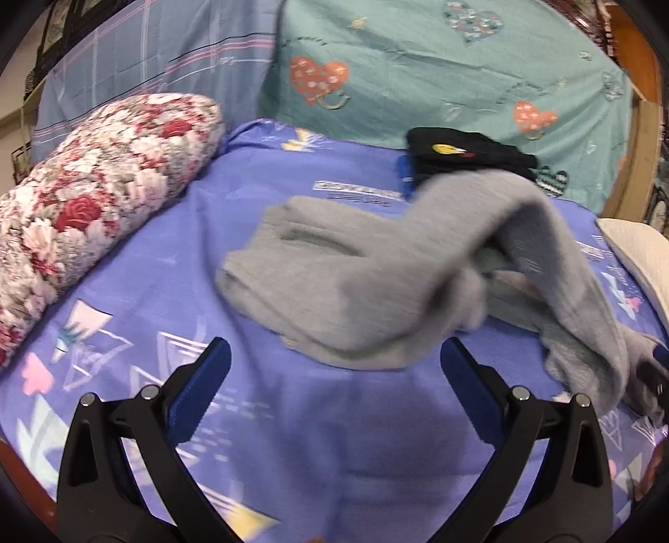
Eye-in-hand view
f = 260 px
- distant one of the purple sheet at [335, 439], pixel [274, 92]: Pixel [274, 92].
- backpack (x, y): Can't see any backpack.
